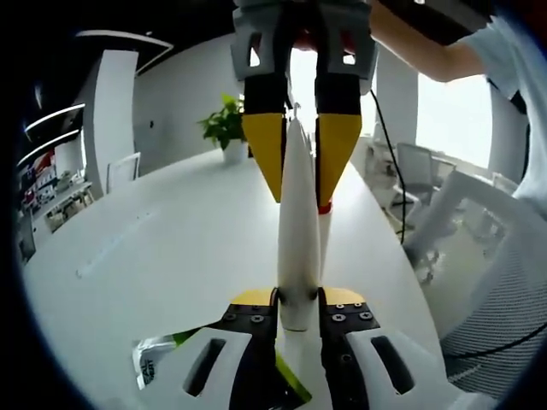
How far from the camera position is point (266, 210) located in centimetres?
40.0

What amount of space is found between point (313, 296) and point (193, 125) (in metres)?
2.633

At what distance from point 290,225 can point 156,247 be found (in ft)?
1.018

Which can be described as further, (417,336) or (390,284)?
(390,284)

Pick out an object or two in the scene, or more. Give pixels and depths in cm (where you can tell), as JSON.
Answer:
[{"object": "potted plant", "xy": [226, 128], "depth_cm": 78.3}, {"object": "slim white tube", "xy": [297, 231], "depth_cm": 8.4}, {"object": "pouch", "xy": [158, 357]}, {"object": "white table", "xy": [171, 248], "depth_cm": 26.2}]

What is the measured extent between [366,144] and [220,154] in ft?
5.235

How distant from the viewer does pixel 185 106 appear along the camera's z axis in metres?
1.882

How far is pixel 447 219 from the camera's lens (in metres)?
0.206

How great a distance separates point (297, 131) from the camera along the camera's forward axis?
0.069 meters

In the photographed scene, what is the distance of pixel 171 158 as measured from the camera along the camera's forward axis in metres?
2.209

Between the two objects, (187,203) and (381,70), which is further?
(381,70)

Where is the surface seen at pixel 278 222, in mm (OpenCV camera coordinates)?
(-26, 23, 353)

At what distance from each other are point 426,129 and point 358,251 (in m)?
2.463

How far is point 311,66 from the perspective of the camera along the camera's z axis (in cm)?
168.2

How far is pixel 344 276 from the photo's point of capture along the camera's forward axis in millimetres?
225

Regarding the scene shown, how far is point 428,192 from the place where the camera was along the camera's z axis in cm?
116.1

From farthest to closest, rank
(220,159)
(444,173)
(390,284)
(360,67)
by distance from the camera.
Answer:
1. (444,173)
2. (220,159)
3. (390,284)
4. (360,67)

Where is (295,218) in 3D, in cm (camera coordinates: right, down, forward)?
(0.2, 0.3, 8.3)
